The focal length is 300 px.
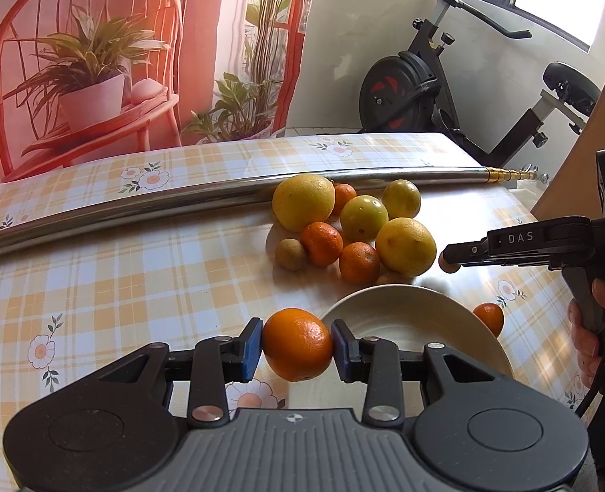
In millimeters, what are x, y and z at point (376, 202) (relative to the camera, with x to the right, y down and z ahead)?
(72, -43, 285)

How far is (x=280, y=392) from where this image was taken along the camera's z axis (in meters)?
0.19

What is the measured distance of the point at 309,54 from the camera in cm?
118.0

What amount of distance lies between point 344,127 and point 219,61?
40.98 inches

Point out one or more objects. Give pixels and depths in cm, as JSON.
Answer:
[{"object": "white plate", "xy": [413, 324], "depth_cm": 23.9}, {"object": "checked table", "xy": [101, 272], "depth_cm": 22.4}, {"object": "metal pole", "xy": [141, 212], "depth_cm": 25.6}]

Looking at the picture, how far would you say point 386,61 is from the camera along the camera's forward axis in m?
1.12

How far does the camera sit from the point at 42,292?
0.19m

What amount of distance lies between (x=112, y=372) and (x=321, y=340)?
8.6 centimetres

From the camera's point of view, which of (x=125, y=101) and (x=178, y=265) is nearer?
(x=178, y=265)

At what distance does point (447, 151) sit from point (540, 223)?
16.75 inches

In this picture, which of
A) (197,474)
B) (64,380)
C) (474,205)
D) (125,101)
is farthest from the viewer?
(125,101)

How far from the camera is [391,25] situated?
115.2 cm

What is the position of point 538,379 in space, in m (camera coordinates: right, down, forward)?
(0.252, 0.138, 0.220)

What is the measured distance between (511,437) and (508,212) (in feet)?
1.62

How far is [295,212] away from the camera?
26.8 cm

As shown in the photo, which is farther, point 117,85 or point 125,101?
point 125,101

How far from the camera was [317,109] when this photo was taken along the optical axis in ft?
4.68

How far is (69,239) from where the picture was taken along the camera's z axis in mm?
238
